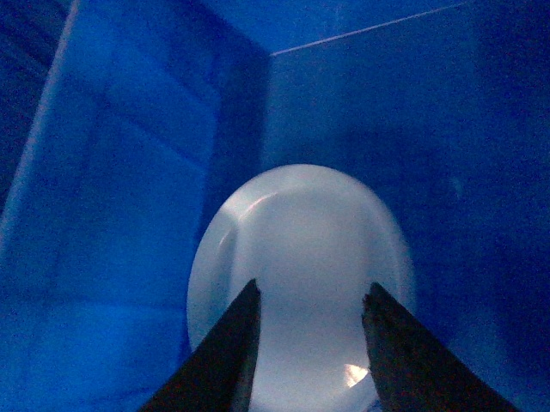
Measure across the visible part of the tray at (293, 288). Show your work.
Real size ≈ 18.0 cm
Edges: (188, 288), (413, 288)
Size in pixels = 413 − 188 = 225 px
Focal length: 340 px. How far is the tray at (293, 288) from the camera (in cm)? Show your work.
Depth = focal length × real size ÷ size in pixels = 340 × 18.0 ÷ 225 = 27.2 cm
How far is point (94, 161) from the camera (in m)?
0.233
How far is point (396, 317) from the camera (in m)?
0.083
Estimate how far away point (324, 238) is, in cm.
27.0
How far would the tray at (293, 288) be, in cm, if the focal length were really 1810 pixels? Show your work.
Depth = focal length × real size ÷ size in pixels = 1810 × 18.0 ÷ 225 = 144.8 cm
